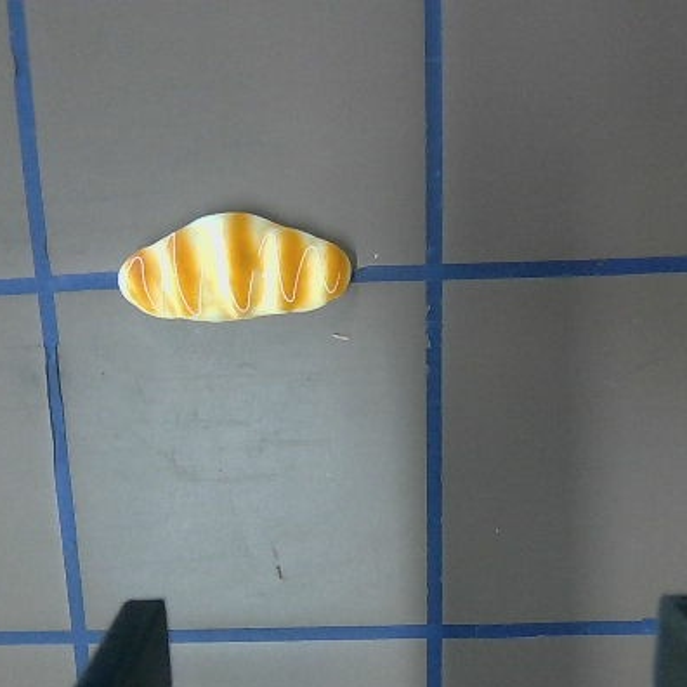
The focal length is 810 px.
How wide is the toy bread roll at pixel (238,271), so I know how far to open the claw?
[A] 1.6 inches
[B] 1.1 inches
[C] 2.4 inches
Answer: C
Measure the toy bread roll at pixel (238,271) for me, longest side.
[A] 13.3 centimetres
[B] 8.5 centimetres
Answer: A
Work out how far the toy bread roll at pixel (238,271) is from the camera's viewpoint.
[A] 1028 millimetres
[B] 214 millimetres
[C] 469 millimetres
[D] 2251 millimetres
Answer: C
